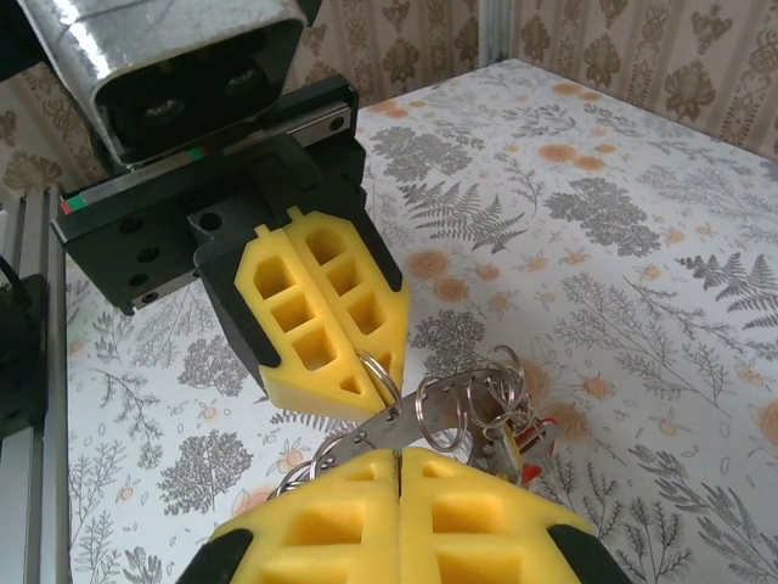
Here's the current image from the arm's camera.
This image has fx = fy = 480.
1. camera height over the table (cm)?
29.5 cm
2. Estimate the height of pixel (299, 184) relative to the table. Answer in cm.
22.2 cm
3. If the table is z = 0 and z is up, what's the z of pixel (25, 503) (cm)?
0.0 cm
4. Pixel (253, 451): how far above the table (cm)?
0.0 cm
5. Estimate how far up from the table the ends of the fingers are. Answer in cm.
20.5 cm
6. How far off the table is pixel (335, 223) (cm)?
21.2 cm
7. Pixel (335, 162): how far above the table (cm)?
20.9 cm
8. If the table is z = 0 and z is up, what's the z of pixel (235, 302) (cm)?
20.8 cm
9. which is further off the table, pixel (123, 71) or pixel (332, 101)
pixel (123, 71)
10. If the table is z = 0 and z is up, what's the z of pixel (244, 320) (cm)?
20.5 cm
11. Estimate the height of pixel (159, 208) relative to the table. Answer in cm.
22.8 cm
